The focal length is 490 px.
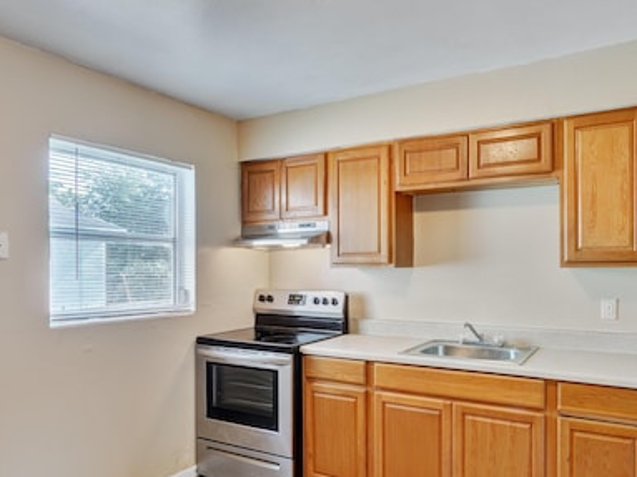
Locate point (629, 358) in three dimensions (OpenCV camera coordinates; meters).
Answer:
(1.56, 0.60, 2.32)

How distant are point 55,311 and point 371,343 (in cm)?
174

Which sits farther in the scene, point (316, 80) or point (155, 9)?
point (316, 80)

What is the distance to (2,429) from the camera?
2.33 meters

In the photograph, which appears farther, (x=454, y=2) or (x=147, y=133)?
(x=147, y=133)

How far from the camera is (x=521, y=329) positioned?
276cm

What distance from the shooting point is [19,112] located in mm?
2473

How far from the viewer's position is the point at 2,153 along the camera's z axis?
7.90ft

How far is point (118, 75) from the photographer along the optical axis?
2.89 metres

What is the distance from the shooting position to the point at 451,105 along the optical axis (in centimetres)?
278

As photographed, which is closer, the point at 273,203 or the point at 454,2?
the point at 454,2

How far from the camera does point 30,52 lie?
2.53 metres

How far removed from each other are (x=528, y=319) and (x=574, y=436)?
0.79 m

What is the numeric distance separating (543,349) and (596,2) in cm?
171

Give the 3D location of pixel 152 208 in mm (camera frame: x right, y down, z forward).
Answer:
(-1030, -182, 3196)

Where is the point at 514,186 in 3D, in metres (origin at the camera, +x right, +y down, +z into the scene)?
(1.15, -0.30, 2.81)

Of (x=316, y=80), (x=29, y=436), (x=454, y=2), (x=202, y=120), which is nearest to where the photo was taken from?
(x=454, y=2)

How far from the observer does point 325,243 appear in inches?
129

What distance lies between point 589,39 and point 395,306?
1877mm

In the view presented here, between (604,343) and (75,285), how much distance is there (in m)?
2.86

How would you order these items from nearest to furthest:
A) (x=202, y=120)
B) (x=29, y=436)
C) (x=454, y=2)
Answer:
1. (x=454, y=2)
2. (x=29, y=436)
3. (x=202, y=120)

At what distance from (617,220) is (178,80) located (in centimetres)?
247

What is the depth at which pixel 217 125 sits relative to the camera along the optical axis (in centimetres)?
356
